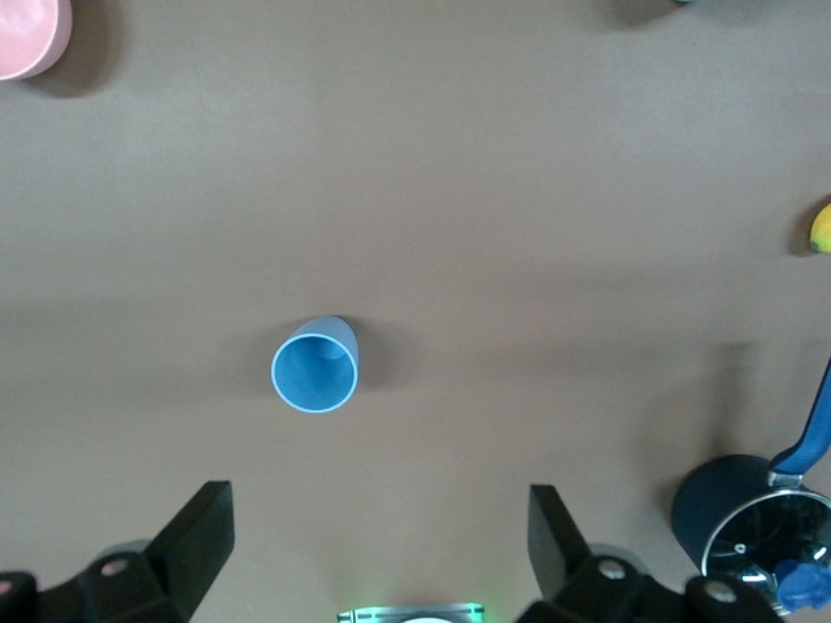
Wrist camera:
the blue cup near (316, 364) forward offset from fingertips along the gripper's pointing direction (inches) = 15.1
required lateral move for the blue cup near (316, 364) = left
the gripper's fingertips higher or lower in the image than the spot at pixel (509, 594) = higher
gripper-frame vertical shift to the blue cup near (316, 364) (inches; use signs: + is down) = 1.6
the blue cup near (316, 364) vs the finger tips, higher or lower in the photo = higher
